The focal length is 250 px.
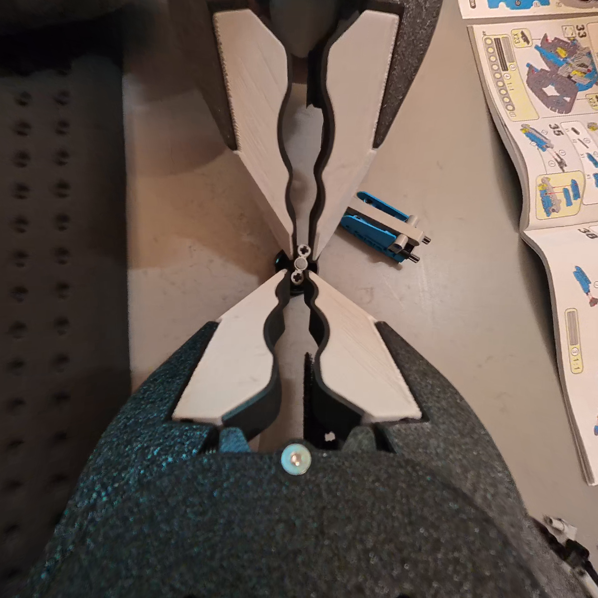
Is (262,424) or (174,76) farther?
(174,76)

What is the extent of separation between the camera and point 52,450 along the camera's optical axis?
0.140 m

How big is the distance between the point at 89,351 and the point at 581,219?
358 mm

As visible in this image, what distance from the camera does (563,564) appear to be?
6.59 inches

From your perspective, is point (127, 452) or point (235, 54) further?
point (235, 54)

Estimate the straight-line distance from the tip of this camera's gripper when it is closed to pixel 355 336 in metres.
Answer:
0.073

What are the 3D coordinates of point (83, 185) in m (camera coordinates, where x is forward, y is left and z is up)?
(0.161, 0.138, 0.073)

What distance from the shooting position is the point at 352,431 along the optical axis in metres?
0.059

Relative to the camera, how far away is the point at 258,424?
72 millimetres

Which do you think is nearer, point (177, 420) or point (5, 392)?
point (177, 420)

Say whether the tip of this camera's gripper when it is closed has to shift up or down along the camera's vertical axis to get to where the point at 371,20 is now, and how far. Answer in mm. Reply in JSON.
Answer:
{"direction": "up", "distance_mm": 81}

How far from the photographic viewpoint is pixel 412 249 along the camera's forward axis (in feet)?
0.565

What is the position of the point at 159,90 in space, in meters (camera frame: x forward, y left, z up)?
(0.191, 0.106, 0.159)

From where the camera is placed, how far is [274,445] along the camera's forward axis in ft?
0.546

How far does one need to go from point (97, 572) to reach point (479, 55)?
351mm

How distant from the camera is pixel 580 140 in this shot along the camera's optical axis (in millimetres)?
192

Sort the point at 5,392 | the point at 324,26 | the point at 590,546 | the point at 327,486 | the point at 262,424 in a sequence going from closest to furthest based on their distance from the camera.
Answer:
the point at 327,486
the point at 262,424
the point at 324,26
the point at 5,392
the point at 590,546

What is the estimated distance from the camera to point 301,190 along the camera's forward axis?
19.0cm

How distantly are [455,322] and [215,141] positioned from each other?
0.224m

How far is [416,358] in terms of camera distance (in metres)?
0.080

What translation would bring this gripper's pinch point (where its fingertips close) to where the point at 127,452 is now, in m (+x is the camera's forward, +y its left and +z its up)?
(-0.096, 0.038, -0.050)

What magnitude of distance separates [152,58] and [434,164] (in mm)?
234

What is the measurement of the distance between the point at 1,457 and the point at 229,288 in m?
0.153

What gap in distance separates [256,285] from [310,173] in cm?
9.5

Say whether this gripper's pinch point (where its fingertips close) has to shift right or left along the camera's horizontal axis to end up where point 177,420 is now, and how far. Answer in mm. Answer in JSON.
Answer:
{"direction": "left", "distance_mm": 30}

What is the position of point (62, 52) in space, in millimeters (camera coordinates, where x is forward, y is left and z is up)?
(169, 159, 166)

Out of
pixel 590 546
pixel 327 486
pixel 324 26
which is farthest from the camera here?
pixel 590 546
